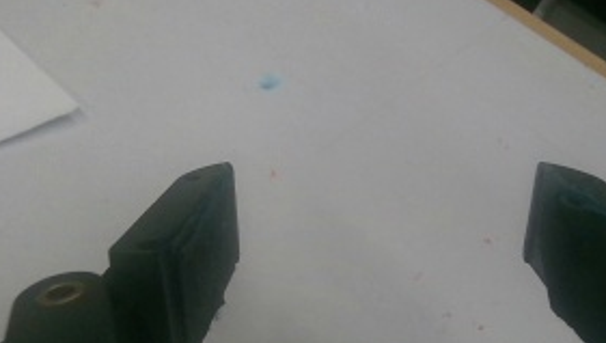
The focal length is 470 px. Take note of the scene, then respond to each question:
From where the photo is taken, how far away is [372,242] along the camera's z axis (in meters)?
0.189

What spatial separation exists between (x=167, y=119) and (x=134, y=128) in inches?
0.55

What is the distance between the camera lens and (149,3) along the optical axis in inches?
10.16

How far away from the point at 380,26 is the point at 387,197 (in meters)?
0.153

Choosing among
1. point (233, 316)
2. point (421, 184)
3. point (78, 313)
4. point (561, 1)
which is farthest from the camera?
point (561, 1)

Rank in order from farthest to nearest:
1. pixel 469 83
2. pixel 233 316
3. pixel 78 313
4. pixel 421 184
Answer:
pixel 469 83 → pixel 421 184 → pixel 233 316 → pixel 78 313

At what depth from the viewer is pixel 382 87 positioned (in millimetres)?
266

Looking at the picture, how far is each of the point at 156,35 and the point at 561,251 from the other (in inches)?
8.43

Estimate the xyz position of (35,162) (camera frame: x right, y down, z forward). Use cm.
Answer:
(-9.3, -0.3, 17.3)

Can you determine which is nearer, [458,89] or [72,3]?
[72,3]

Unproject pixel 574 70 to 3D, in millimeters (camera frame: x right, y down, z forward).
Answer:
(222, -83, 364)

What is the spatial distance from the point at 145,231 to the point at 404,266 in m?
0.131

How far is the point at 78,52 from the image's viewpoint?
0.217m

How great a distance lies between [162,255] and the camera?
0.231 feet

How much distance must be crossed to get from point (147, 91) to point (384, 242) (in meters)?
0.122

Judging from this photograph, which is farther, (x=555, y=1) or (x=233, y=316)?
(x=555, y=1)

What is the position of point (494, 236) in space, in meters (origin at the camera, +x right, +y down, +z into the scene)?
(0.090, 0.030, 0.211)

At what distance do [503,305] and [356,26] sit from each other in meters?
0.197

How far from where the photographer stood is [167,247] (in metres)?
0.072

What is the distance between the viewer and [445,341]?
0.167 meters

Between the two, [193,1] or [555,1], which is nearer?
[193,1]

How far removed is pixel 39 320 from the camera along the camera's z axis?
64mm

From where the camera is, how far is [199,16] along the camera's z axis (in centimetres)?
26.3
